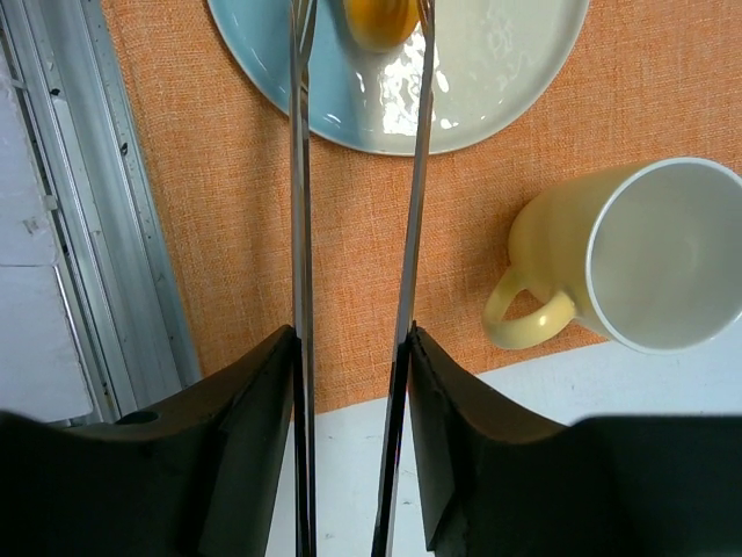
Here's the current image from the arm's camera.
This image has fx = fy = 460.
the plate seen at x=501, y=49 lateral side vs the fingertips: right
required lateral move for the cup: right
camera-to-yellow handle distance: 7.5 in
